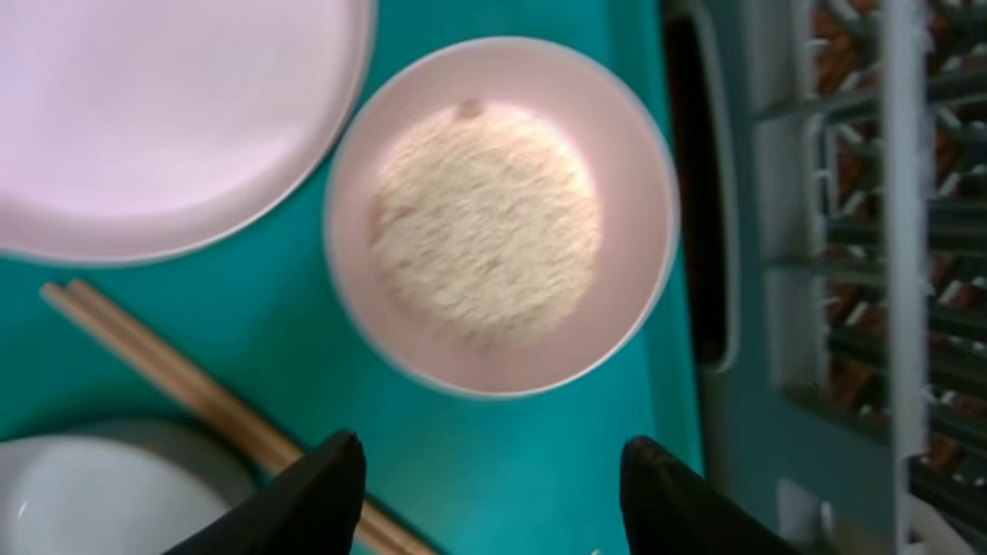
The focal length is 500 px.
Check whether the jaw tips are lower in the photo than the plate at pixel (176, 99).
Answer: yes
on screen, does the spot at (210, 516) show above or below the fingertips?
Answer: below
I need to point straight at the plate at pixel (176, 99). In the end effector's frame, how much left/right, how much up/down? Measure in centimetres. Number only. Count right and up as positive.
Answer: (-11.8, 5.1)
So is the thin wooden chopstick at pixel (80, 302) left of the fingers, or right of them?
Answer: left
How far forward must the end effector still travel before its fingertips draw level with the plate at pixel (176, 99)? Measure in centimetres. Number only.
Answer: 12.4
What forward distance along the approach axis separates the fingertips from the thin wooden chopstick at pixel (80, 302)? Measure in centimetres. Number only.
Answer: 9.4
